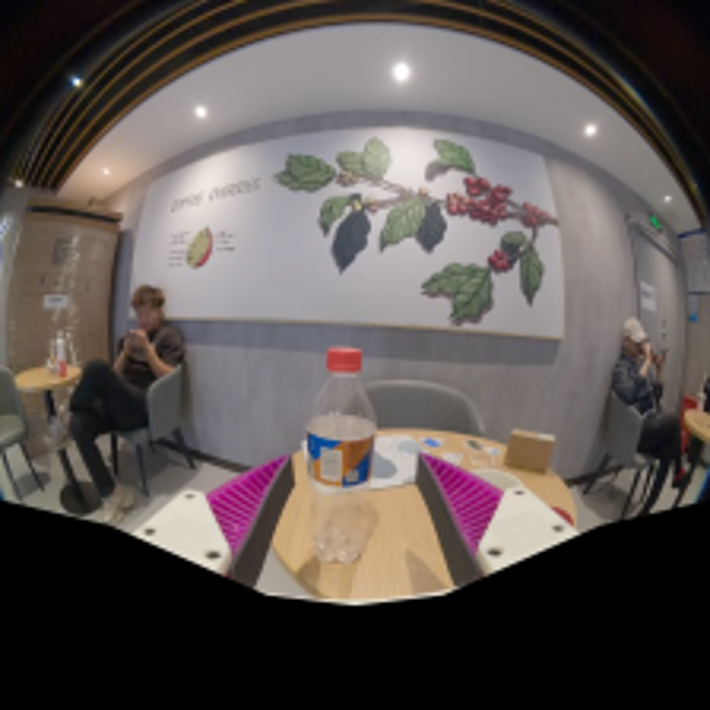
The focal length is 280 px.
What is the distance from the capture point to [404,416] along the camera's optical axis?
4.181 feet

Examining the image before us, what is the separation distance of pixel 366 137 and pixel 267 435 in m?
1.93

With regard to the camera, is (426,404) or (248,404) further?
(248,404)

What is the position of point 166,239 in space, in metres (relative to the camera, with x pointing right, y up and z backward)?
(-1.351, 0.818, -1.508)

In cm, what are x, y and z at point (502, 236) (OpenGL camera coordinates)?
(79.6, 63.5, -124.9)

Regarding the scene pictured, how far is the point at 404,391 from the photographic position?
1302mm

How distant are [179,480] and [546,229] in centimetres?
278.8

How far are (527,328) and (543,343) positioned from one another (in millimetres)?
173

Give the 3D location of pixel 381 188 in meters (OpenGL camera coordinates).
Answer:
(0.144, 0.891, -1.304)

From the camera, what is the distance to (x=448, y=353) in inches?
55.43

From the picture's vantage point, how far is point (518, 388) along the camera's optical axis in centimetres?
137.3

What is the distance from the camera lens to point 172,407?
138.2 cm

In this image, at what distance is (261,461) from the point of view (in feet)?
5.44

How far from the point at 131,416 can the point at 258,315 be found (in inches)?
36.81

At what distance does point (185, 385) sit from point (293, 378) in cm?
84.7

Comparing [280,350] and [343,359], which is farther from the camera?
[280,350]

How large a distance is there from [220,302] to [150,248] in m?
0.89

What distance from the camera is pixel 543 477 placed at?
424 mm

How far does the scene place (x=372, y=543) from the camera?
29.9cm

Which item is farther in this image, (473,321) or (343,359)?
(473,321)

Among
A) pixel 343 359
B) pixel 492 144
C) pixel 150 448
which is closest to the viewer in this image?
pixel 343 359

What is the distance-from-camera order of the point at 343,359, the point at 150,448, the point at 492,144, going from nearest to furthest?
the point at 343,359 < the point at 492,144 < the point at 150,448

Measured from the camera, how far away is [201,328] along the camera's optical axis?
159.5cm
